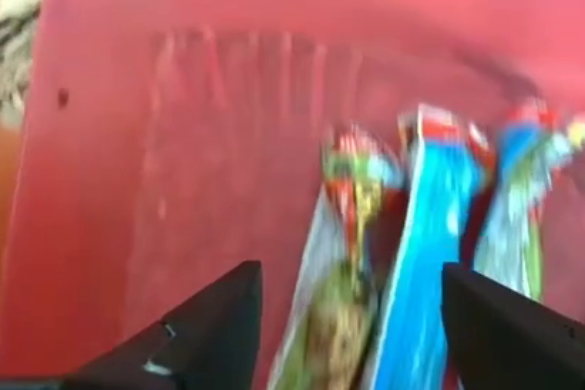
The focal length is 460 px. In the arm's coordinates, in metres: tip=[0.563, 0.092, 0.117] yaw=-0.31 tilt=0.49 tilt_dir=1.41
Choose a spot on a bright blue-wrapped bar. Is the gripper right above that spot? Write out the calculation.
Bright blue-wrapped bar: pixel (417, 295)
Spot straight below the gripper: (351, 274)
Error right in the image ≈ 0.025 m
Error up in the image ≈ -0.008 m
Image right, in the arm's axes = (cos(yaw), sin(yaw)) = (cos(-0.31), sin(-0.31)) = (0.952, -0.305)
Image up, in the arm's axes = (-sin(yaw), cos(yaw)) = (0.305, 0.952)
Move = error right × image right + error up × image up = 0.025 × (0.952, -0.305) + (-0.008) × (0.305, 0.952) = (0.021, -0.015) m
Goal = tip + move = (0.563, 0.092) + (0.021, -0.015) = (0.584, 0.077) m
Distance to move = √(0.021² + (-0.015)²) = 0.026 m
Lined up (within 0.02 m)? 0.026 ≥ 0.02, so no
